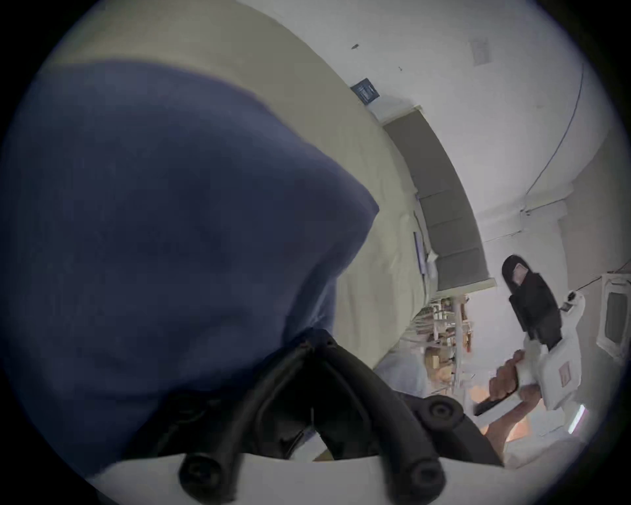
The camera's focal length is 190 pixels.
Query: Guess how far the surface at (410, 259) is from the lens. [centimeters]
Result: The estimated depth of the surface at (410, 259) from the camera is 50.7 centimeters.
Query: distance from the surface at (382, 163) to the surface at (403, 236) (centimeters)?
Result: Taking depth into account, the surface at (382, 163) and the surface at (403, 236) are 22.4 centimeters apart.
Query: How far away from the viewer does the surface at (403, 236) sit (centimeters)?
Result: The surface at (403, 236) appears at a camera distance of 45.4 centimeters.
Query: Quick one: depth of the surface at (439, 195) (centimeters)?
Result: From the viewpoint of this photo, the surface at (439, 195) is 80.3 centimeters away.
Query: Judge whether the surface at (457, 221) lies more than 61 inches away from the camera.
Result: No
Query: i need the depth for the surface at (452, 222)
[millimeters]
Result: The distance between the lens and the surface at (452, 222) is 758 millimeters.
